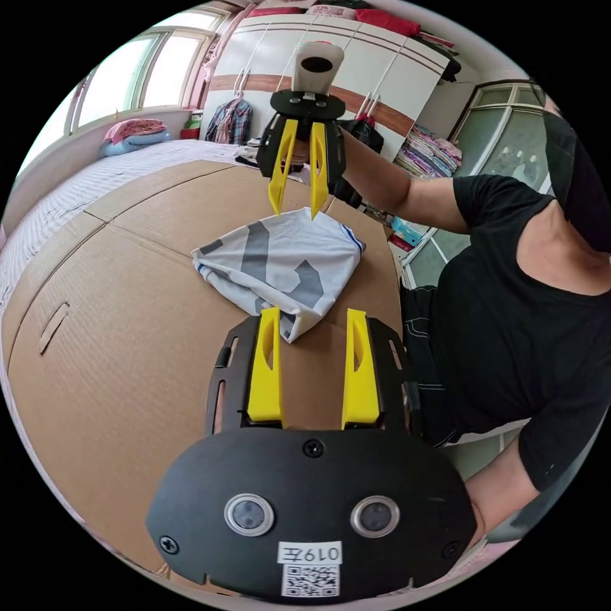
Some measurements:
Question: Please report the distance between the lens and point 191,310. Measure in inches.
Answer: 9.7 inches.

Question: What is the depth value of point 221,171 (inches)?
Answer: 24.2 inches.

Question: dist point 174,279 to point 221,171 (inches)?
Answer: 27.5 inches.

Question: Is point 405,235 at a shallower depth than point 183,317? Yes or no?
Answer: No.

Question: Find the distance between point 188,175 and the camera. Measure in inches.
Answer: 20.1 inches.

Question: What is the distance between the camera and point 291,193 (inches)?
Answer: 25.4 inches.

